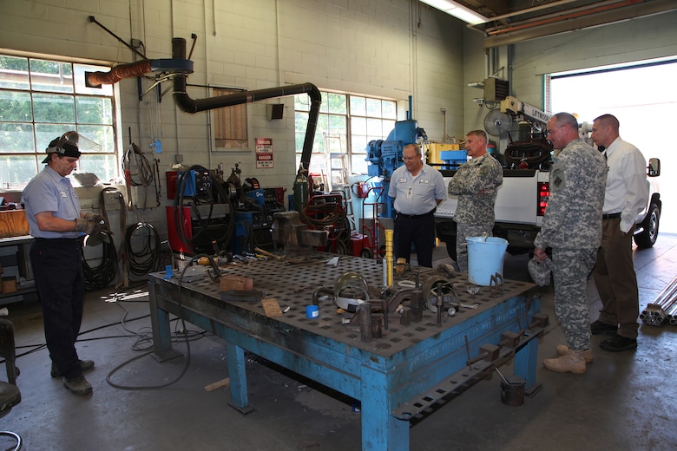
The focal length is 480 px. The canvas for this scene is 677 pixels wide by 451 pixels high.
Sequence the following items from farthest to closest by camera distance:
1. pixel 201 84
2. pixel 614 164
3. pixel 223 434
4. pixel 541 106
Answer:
pixel 541 106
pixel 201 84
pixel 614 164
pixel 223 434

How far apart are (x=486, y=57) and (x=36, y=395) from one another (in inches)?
380

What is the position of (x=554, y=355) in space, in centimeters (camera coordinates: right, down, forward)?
(143, 86, 318)

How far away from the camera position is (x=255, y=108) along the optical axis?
21.7ft

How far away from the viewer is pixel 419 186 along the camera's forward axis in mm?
4293

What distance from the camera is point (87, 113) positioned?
5402 mm

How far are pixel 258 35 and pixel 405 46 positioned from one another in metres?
3.43

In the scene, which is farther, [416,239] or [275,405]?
[416,239]

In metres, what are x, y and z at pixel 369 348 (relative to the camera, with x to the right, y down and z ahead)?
(0.11, 0.42, 1.64)

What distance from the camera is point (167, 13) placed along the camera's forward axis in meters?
5.66

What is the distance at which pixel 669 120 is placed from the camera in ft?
27.7

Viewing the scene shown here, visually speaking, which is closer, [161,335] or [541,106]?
[161,335]

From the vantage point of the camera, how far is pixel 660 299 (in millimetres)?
4098

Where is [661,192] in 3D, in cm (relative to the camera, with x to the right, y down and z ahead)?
(607, -61, 897)

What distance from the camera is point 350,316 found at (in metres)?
2.00

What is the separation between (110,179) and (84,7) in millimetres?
1860

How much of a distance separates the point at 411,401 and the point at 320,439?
2.68 ft

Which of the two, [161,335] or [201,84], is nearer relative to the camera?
[161,335]

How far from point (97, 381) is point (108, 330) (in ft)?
3.17

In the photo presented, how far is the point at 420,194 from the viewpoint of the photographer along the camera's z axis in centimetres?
428

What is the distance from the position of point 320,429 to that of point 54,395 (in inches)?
63.6

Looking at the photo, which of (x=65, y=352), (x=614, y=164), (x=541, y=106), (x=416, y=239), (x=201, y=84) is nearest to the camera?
(x=65, y=352)

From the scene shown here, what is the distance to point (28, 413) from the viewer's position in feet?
8.38
